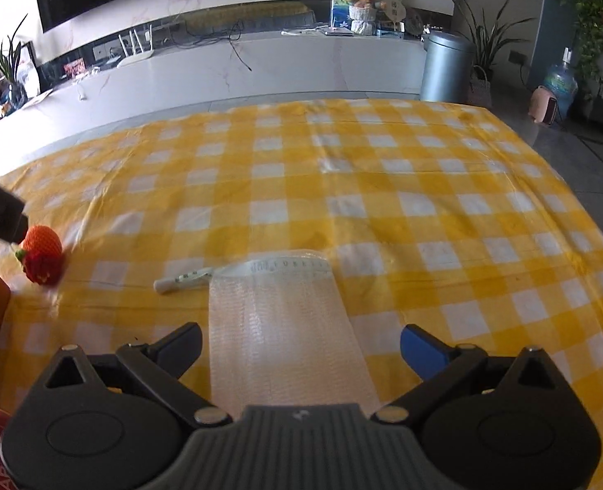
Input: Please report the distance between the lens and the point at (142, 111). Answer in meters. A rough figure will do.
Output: ~1.34 m
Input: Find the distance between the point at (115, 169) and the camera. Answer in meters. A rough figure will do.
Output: ~0.29 m
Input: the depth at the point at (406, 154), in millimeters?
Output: ~295 mm
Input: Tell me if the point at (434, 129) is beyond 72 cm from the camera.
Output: No
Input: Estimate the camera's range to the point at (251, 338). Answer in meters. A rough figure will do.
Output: ~0.17 m
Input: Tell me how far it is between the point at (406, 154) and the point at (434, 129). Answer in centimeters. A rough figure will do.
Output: ~9 cm
